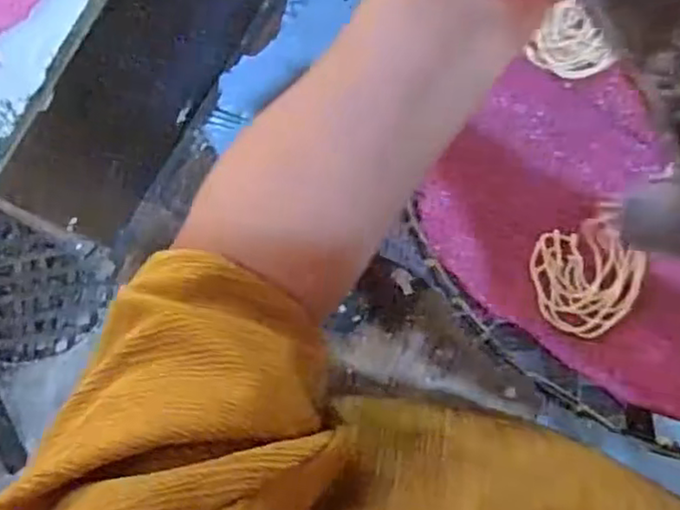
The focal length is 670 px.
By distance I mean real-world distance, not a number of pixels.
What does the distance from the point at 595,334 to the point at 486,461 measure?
0.12 m

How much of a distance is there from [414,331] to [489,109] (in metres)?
0.24

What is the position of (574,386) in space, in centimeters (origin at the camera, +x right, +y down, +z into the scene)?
(12.2, 7.0, 37.4)

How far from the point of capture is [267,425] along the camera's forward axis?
23.6 cm

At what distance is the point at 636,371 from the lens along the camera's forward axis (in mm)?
377

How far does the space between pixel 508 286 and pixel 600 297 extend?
0.05 metres

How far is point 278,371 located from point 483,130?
0.715 feet

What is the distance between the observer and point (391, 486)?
0.867 feet

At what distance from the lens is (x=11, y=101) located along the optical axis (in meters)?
0.35

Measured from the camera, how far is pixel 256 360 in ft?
0.80

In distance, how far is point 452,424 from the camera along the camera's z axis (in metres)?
0.33

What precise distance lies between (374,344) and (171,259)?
0.33m

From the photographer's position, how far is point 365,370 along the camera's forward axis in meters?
0.58

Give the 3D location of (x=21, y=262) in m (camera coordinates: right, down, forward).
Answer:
(-0.677, 0.018, 1.341)

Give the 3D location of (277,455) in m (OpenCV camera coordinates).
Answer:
(-0.021, 0.066, 0.220)

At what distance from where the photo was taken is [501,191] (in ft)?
1.28

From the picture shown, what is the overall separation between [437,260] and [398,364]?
22.5 centimetres

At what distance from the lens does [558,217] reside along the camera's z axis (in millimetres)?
386
